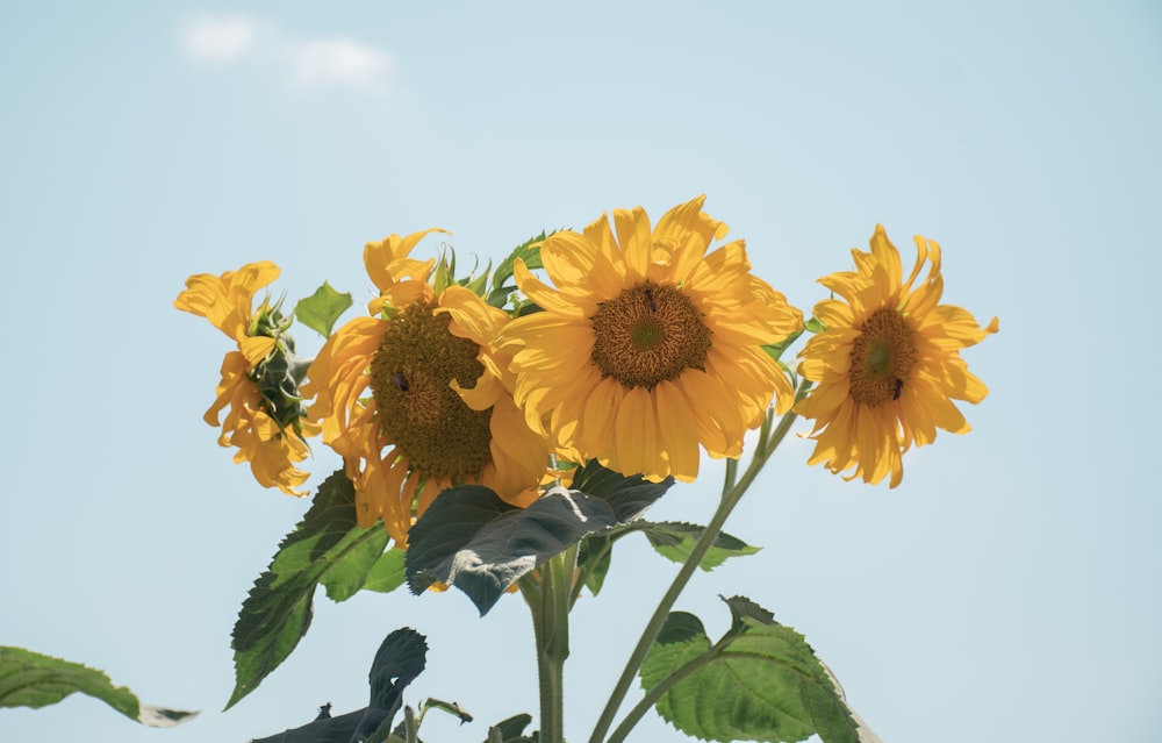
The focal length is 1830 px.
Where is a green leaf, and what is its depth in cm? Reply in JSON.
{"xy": [513, 533], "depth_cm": 83.6}
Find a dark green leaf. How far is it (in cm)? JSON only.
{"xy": [299, 579], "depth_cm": 98.6}
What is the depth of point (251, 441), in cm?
98.0
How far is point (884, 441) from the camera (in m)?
0.989
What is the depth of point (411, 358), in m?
0.921
